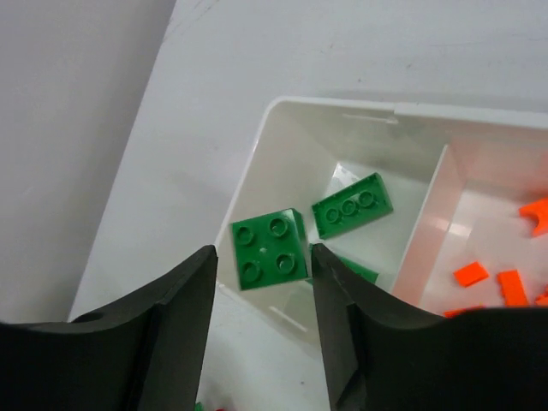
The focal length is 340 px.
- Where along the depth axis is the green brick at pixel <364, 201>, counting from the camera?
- Approximately 10.6in.
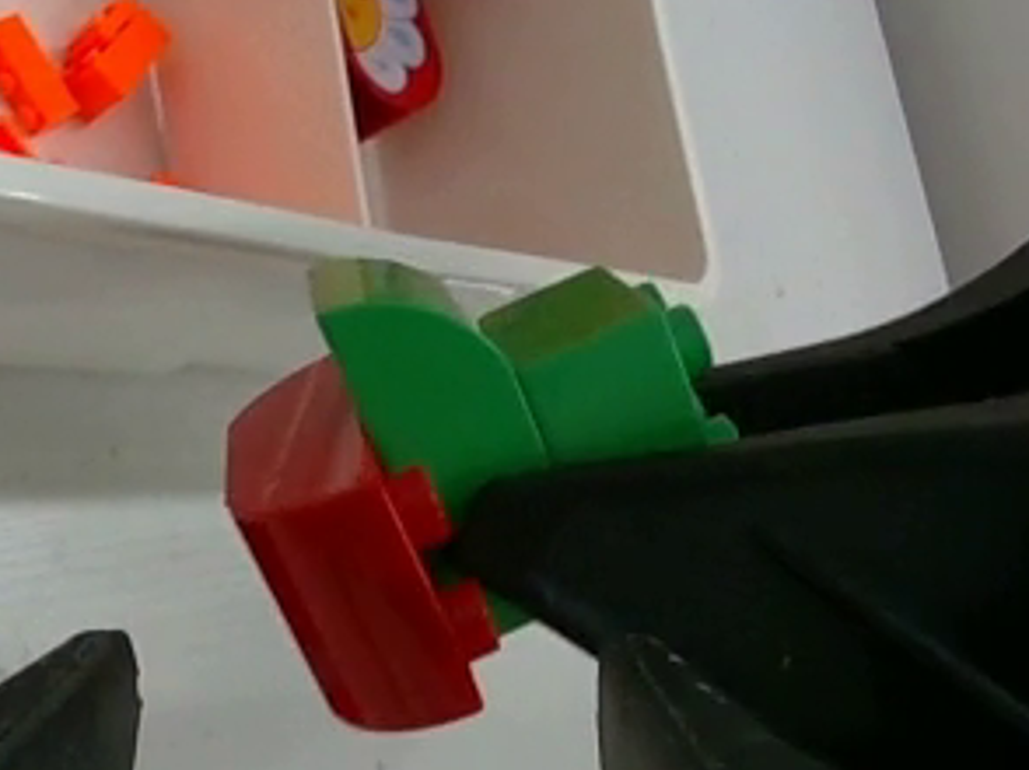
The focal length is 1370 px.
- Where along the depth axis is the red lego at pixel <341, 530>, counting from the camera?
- Approximately 6.3in.
